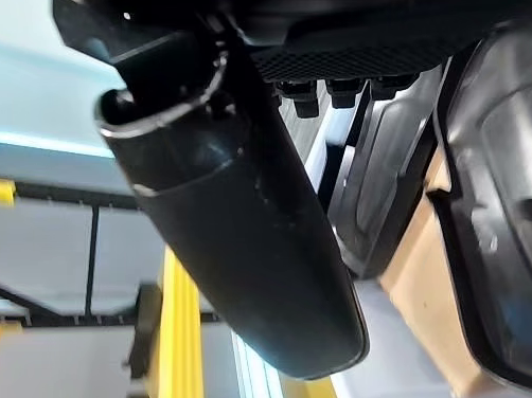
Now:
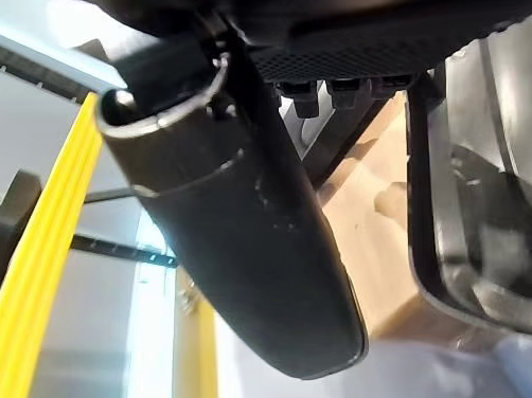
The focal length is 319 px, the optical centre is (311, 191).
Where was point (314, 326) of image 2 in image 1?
on the gripper
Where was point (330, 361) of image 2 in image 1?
on the gripper
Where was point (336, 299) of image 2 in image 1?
on the gripper
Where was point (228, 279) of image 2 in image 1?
on the gripper
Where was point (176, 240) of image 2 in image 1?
on the gripper
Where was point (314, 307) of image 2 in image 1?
on the gripper
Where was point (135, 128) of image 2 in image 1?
on the gripper
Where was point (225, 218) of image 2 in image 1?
on the gripper
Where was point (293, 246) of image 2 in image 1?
on the gripper
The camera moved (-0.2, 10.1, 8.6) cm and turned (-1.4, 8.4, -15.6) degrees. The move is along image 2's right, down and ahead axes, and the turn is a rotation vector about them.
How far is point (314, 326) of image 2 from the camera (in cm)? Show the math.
In image 1: it moves with the camera, so can't triangulate
Depth ≈ 7.9 cm
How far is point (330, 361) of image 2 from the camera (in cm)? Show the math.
In image 1: it moves with the camera, so can't triangulate
Depth ≈ 8.7 cm
